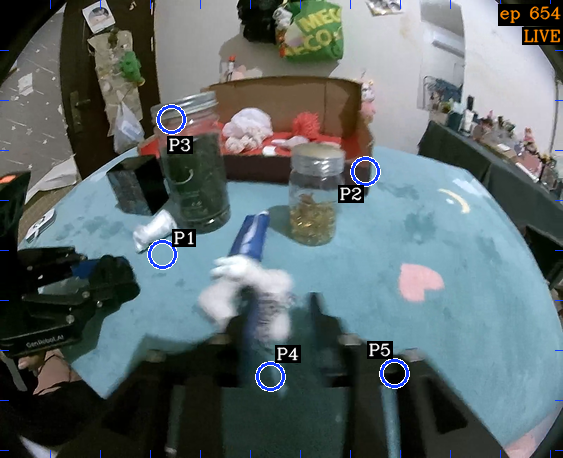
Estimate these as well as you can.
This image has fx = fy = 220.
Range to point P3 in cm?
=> 12.5 cm
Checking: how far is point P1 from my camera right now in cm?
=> 18.0 cm
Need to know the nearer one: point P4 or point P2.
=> point P4
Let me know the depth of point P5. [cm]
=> 6.6 cm
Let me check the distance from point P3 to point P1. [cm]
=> 12.0 cm
